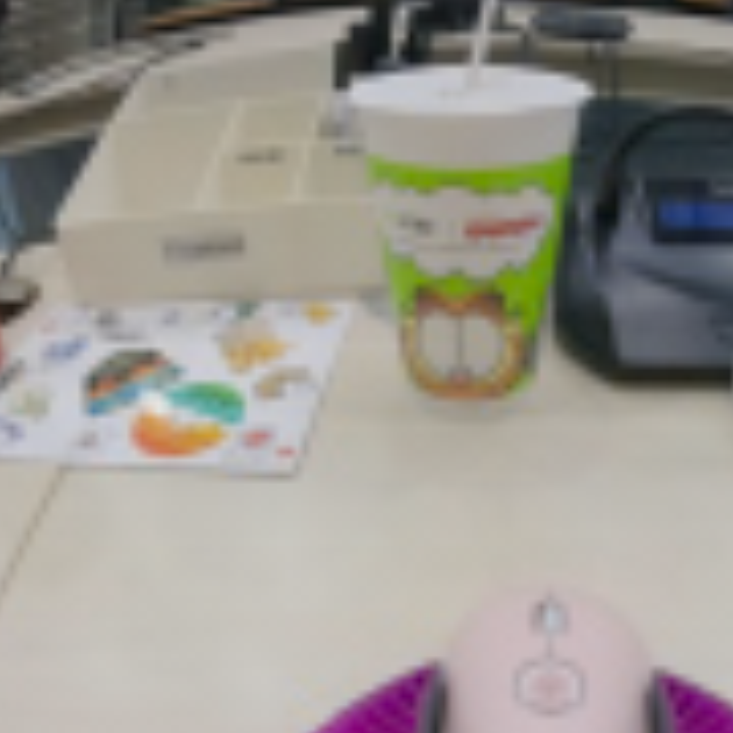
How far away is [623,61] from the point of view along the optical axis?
1.232 metres

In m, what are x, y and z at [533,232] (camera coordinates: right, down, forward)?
(0.060, -0.050, 0.255)

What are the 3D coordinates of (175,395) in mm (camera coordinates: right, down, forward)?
(-95, 12, 342)

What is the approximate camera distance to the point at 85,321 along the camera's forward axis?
1.377ft

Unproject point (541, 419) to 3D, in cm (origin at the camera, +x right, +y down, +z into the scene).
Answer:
(7.4, 2.2, 29.7)

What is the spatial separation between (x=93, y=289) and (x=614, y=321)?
1.017ft

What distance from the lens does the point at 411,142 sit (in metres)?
0.238

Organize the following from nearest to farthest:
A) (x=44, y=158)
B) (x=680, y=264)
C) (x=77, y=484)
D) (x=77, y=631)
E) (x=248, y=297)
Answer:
1. (x=77, y=631)
2. (x=77, y=484)
3. (x=680, y=264)
4. (x=248, y=297)
5. (x=44, y=158)

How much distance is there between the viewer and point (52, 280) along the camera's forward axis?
48.5 cm

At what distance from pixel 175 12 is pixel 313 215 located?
3.298m

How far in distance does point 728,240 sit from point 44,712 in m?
0.371

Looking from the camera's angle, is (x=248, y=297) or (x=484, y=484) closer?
(x=484, y=484)

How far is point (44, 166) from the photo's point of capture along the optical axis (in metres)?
1.897

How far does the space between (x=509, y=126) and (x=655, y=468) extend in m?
0.144

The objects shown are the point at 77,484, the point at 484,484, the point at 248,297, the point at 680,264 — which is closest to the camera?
the point at 484,484

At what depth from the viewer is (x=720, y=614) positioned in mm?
201

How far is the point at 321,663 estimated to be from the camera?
20.9 centimetres

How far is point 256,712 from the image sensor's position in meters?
0.196

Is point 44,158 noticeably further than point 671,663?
Yes

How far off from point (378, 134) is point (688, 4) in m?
3.001

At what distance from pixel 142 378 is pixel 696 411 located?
270 millimetres

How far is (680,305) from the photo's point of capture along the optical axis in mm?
311

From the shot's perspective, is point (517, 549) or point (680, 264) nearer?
point (517, 549)
